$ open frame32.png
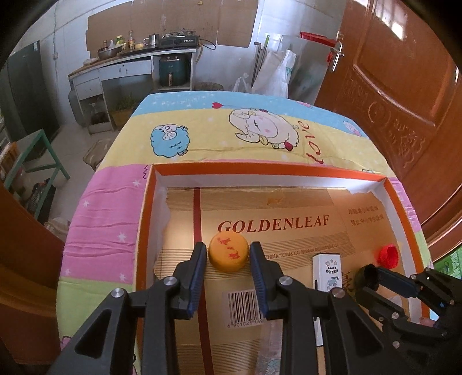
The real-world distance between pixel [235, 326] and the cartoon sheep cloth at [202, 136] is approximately 21.1 cm.
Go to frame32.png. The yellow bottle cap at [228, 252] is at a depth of 11.7 cm.
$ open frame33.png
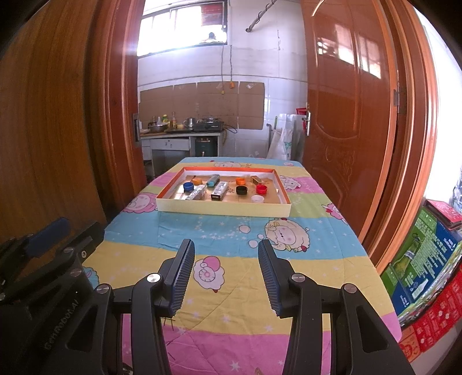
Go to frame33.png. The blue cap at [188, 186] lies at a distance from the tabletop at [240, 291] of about 32.0 cm.
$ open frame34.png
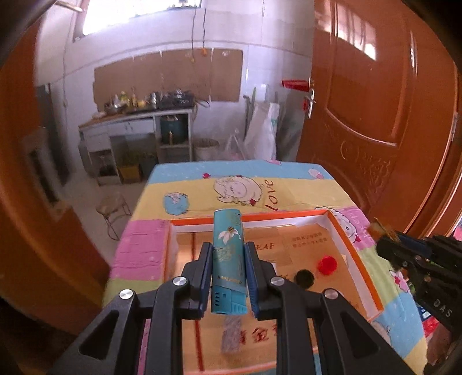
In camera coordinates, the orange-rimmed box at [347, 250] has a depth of 24.8 cm.
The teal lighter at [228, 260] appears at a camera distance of 10.8 cm.
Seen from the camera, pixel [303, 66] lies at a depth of 154.8 cm.
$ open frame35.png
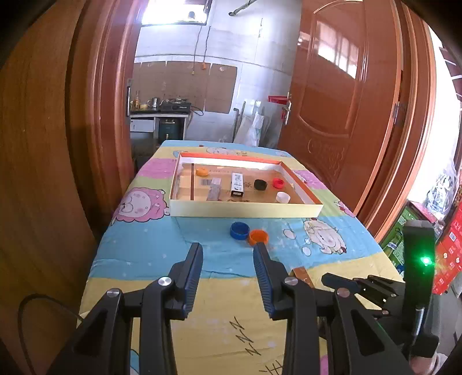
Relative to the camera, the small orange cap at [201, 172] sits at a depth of 40.2 cm.
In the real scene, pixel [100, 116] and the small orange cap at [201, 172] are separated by 25.4 cm, point to point.
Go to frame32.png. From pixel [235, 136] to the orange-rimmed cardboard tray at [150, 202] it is 15.0 cm.
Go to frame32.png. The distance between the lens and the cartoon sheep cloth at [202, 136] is 21.7 cm.
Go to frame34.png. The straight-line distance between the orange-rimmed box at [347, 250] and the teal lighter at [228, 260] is 25.1 cm.
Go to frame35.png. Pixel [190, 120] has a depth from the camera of 198.3 cm.
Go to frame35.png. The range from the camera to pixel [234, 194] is 35.7 cm.
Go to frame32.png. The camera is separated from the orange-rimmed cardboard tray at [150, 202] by 12.4 cm.
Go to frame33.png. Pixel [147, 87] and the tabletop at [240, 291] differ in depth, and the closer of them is the tabletop at [240, 291].
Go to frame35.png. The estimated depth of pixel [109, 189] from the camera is 27.1 cm.
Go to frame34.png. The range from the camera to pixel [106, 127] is 126.5 cm.
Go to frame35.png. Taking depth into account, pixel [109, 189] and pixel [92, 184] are 4.0 cm apart.
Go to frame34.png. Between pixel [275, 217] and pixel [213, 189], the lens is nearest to pixel [275, 217].
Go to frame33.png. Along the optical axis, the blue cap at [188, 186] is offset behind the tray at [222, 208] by 9.8 cm.
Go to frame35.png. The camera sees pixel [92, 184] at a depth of 23.5 cm.
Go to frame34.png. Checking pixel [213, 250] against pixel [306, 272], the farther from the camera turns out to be pixel [306, 272].
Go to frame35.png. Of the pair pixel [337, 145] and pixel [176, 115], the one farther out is pixel [176, 115].
